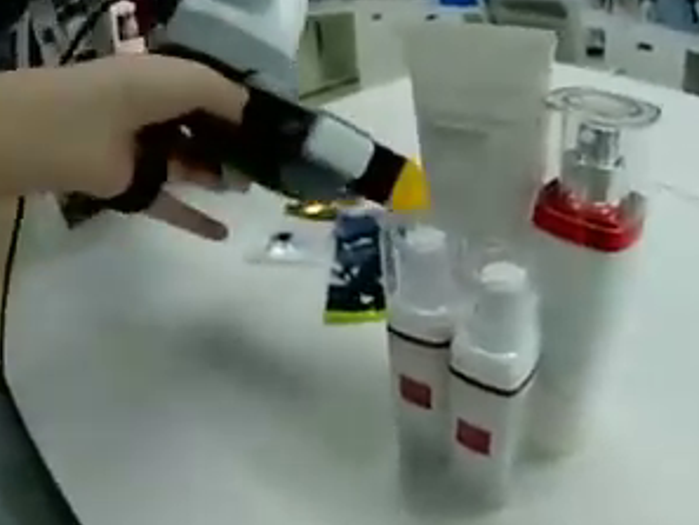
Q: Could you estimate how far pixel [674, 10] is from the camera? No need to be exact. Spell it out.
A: Two hundred fifty-eight centimetres.
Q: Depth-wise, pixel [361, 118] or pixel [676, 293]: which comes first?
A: Pixel [676, 293].
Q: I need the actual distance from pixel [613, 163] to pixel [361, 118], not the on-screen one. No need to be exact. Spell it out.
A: Sixty-one centimetres.
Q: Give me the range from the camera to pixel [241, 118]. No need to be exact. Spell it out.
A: Twenty-four centimetres.
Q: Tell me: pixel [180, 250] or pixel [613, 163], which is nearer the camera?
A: Pixel [613, 163].
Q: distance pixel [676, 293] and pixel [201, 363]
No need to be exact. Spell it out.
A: Thirty-five centimetres.
